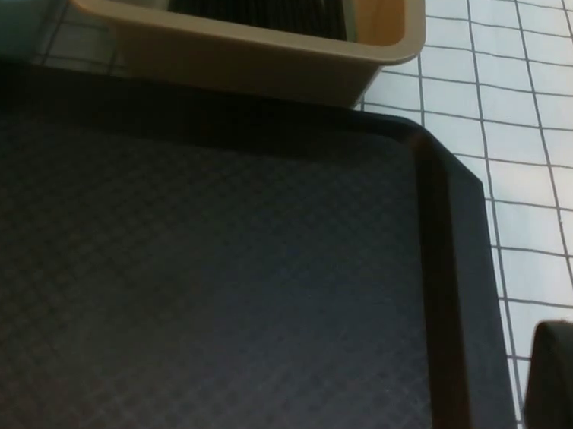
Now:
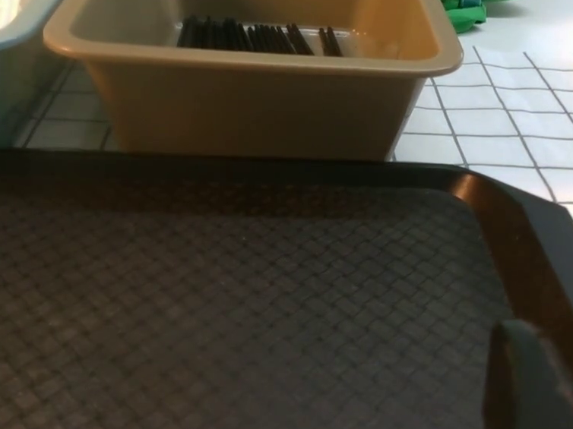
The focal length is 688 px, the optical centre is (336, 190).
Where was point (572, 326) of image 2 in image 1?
[454, 290]
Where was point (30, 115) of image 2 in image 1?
[51, 20]
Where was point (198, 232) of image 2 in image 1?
[189, 163]
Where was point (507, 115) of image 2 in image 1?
[472, 57]
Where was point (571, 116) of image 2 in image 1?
[529, 64]
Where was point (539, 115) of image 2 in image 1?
[501, 60]
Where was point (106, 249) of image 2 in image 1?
[115, 172]
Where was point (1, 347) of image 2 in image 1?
[37, 254]
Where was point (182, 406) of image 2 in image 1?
[167, 315]
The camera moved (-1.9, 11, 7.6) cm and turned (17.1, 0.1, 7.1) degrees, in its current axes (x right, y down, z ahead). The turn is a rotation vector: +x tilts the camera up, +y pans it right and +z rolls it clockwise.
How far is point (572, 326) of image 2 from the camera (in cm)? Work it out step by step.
In image 1: (454, 290)
Lens distortion: small
Without the rotation = (454, 290) rotated by (-17.1, -0.1, -7.1) degrees = (490, 498)
Disparity in y = 498 − 326 = 172 px
Pixels from centre = 498 − 190 = 308 px
Depth = (focal length × move down − pixels from centre × move ahead) / disparity = (688 × 11 − 308 × 7.6) / 172 = (7568 − 2340.8) / 172 = 5227.2 / 172 = 30.4 cm
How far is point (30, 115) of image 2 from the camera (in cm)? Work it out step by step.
In image 1: (51, 20)
Lens distortion: small
Without the rotation = (51, 20) rotated by (-17.1, -0.1, -7.1) degrees = (50, 264)
Disparity in y = 264 − 115 = 149 px
Pixels from centre = 264 − 190 = 74 px
Depth = (focal length × move down − pixels from centre × move ahead) / disparity = (688 × 11 − 74 × 7.6) / 149 = (7568 − 562.4) / 149 = 7005.6 / 149 = 47.0 cm
